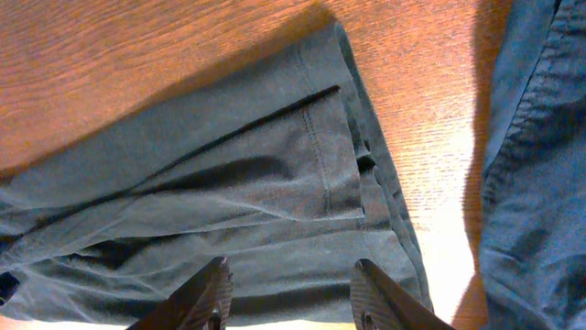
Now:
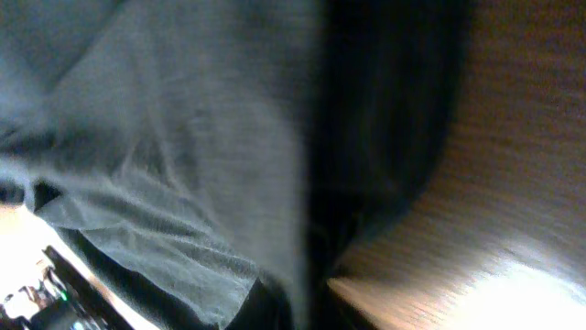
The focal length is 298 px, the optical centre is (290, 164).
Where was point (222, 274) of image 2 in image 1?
[278, 247]
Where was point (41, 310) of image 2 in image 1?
out of view
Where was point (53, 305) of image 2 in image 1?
out of view
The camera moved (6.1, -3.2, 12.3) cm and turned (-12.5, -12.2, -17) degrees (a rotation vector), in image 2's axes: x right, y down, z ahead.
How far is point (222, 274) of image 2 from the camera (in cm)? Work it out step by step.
Same point in image 1: (278, 247)
Lens distortion: small
Corrected for the turn = (278, 247) rotated by (12.5, 12.2, 17) degrees = (327, 183)
Parallax in x = 327 − 222 = 105 px
Pixels from centre = 327 − 290 = 37 px
Depth = (focal length × move right − pixels from centre × move ahead) ÷ parallax = (298 × 6.1 − 37 × 12.3) ÷ 105 = (1817.8 − 455.1) ÷ 105 = 1362.7 ÷ 105 = 13.0 cm
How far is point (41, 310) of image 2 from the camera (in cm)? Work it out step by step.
Same point in image 1: out of view, so can't triangulate
Depth ≈ 51.8 cm
